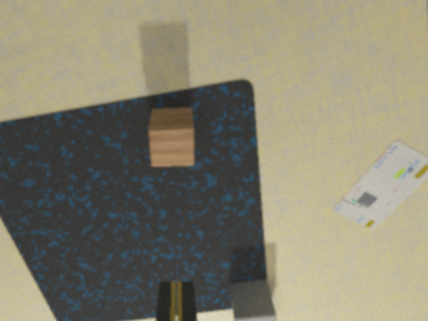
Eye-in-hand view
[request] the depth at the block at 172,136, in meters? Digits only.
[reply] 0.270
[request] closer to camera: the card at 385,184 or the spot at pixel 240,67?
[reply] spot at pixel 240,67
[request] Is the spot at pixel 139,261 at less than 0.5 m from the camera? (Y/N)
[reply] Y
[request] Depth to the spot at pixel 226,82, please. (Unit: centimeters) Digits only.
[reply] 30.0
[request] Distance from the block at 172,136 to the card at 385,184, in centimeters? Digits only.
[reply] 21.7
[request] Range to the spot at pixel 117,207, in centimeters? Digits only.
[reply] 34.9
